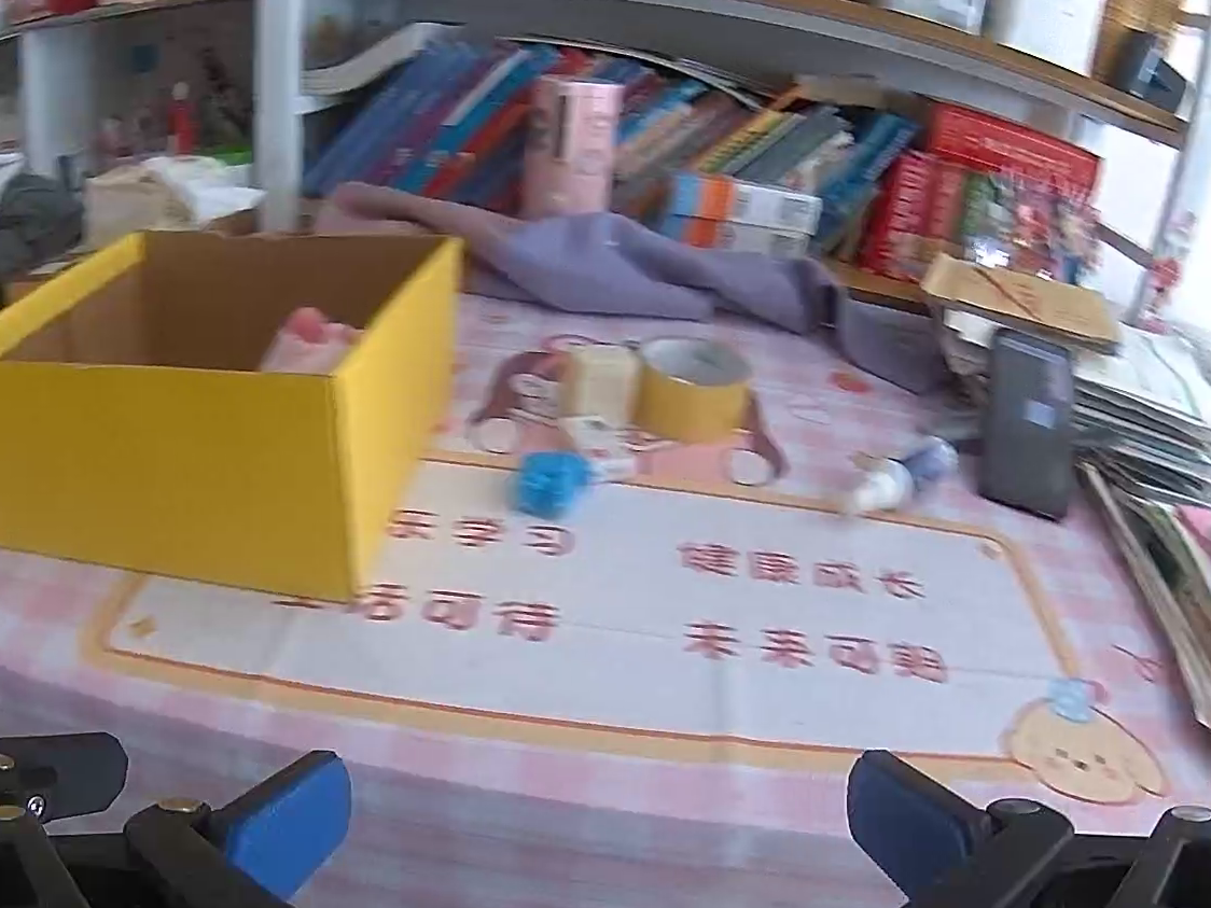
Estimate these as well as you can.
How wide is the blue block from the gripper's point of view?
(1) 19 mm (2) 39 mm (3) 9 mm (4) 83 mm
(2)

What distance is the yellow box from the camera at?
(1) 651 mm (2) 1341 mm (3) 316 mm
(3)

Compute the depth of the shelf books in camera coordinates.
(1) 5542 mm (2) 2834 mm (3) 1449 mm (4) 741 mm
(4)

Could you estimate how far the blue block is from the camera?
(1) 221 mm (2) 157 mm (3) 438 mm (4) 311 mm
(3)

